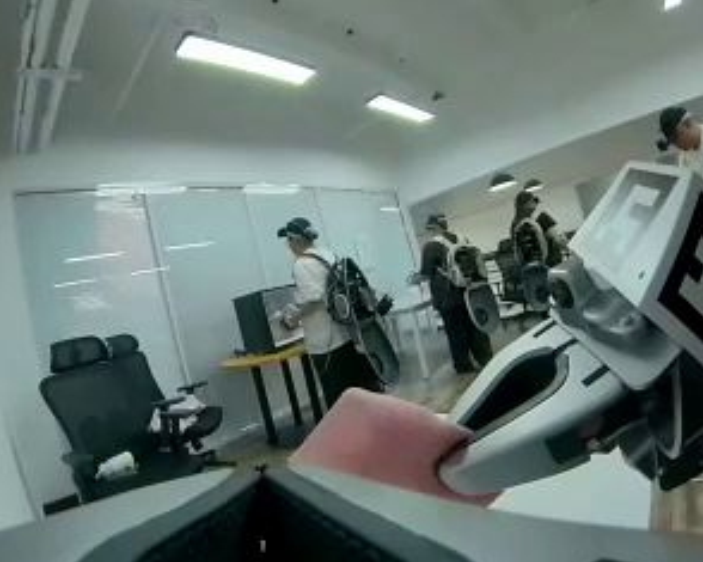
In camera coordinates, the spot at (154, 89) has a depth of 275.5 centimeters.
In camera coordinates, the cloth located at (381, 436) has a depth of 19.5 centimeters.
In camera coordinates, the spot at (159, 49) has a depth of 236.6 centimeters.
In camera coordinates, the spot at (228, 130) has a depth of 353.6 centimeters.
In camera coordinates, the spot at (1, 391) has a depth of 145.6 centimeters.
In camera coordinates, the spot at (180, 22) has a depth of 225.4 centimeters.
